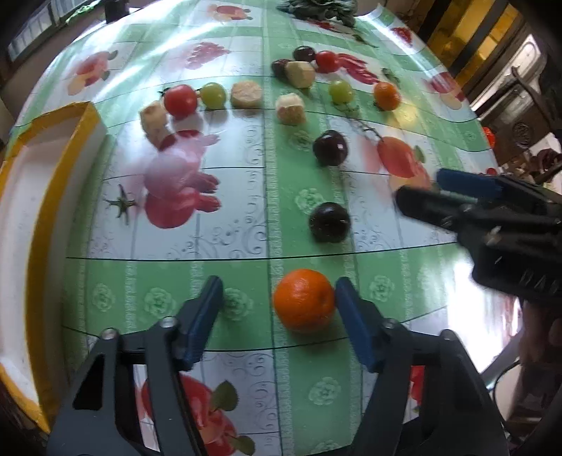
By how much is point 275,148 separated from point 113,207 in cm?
13.8

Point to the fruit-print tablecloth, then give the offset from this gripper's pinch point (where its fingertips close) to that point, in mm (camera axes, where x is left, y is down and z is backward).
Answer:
[175,274], offset (66, -6, 5)

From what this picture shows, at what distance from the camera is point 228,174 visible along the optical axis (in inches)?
6.00

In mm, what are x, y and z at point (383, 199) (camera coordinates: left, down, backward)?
(-88, -25, -166)

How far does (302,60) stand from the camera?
204 mm

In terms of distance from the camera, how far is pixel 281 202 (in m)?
0.15

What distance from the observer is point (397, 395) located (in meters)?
0.04

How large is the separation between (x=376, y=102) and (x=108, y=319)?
1.105ft

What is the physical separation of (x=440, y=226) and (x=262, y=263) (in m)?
0.11

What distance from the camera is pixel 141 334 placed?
0.07 meters

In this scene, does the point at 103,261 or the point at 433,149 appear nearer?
the point at 103,261

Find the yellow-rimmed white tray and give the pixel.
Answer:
(21, 196)

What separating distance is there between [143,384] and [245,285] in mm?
107

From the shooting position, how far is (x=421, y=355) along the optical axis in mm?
60

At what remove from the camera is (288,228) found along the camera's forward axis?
0.480 feet

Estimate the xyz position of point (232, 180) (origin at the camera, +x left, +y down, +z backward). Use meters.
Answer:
(0.033, -0.035, -0.151)

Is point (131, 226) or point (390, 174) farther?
point (390, 174)

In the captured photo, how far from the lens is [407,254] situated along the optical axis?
0.503 feet

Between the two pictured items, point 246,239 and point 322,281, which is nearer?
point 322,281

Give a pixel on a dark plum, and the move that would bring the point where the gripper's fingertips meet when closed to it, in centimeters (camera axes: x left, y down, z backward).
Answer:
(329, 221), offset (-3.2, -3.9, -0.1)
